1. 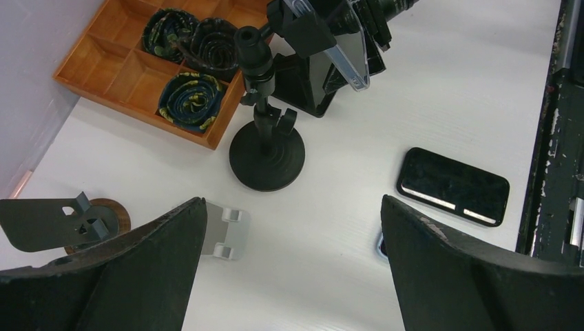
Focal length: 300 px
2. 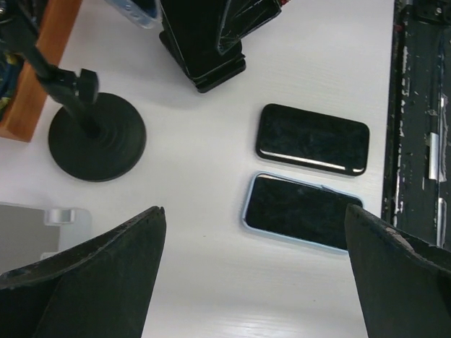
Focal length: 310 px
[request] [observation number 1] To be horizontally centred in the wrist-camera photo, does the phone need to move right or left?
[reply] left
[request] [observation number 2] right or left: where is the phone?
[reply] right
